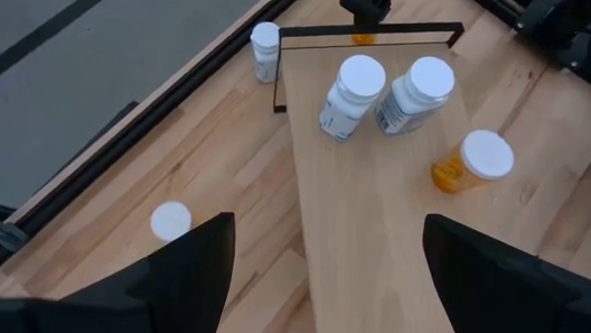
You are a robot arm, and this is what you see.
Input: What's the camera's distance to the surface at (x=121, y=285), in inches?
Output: 2.5 in
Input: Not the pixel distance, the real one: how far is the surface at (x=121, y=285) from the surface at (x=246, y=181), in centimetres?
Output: 43.9 cm
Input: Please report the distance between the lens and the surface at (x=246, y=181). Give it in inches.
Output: 19.7 in
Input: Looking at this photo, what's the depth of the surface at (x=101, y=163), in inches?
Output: 19.0 in
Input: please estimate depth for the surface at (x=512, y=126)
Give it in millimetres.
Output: 560 mm
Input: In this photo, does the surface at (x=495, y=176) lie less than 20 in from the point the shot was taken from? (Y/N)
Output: Y
